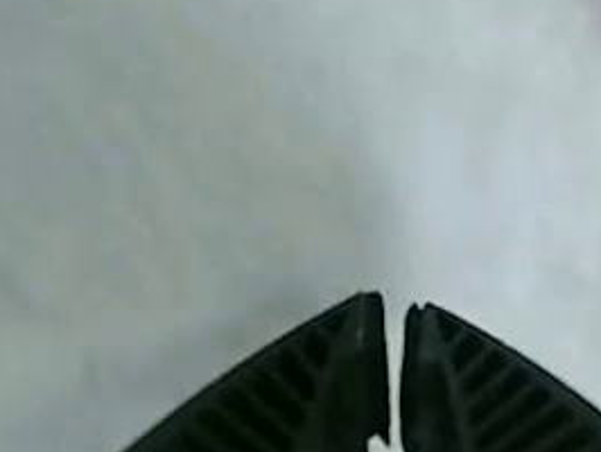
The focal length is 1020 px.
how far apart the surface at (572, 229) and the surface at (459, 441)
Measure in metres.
0.043 m

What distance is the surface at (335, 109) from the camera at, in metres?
0.128 m

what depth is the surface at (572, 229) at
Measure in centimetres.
13.4 cm

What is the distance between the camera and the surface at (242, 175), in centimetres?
12.9 cm

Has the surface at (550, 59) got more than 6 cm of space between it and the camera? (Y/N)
Y

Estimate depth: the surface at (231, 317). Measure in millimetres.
133 mm

